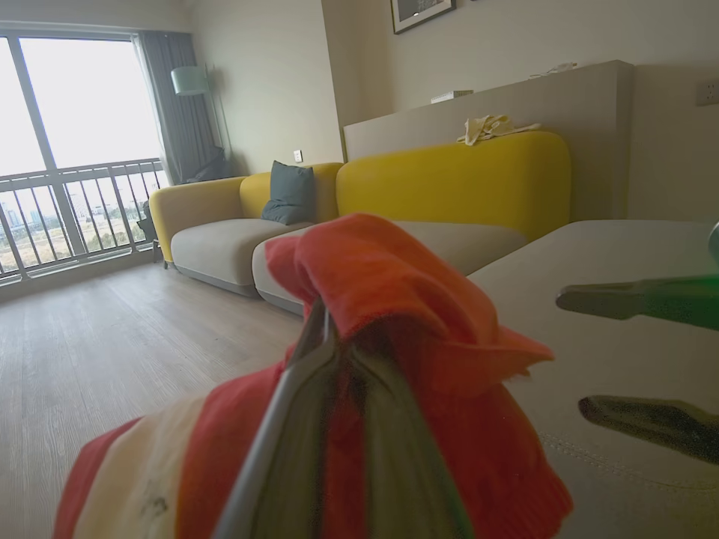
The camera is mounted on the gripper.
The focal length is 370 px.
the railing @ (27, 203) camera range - 2.9 meters
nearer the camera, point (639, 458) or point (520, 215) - point (639, 458)
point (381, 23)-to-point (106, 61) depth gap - 0.9 meters
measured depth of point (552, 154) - 1.3 meters
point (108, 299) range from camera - 2.4 meters
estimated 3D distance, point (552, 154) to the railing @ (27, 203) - 3.8 meters
